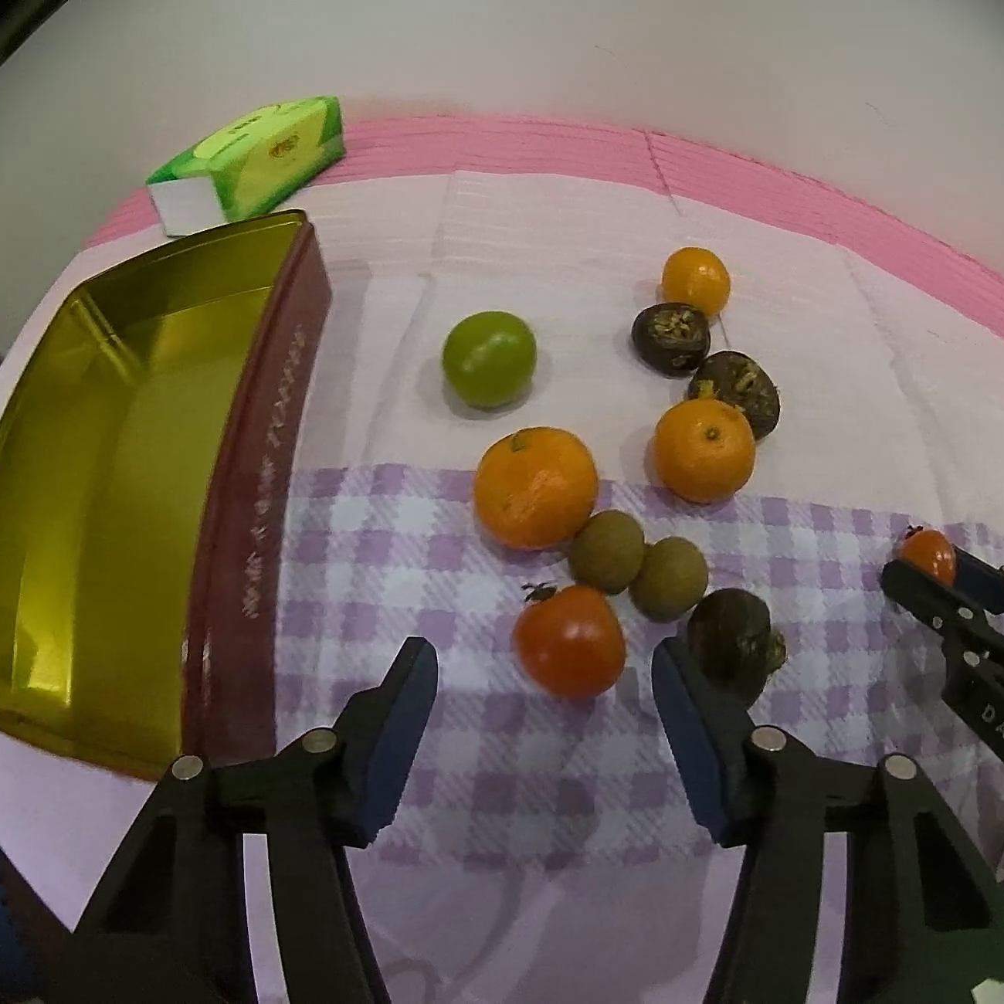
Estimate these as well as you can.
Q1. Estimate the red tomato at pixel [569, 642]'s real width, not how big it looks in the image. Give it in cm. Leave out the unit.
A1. 3.1

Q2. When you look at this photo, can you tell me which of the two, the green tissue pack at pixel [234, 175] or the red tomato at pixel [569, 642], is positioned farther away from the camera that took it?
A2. green tissue pack

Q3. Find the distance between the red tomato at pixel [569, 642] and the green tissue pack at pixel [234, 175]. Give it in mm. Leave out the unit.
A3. 335

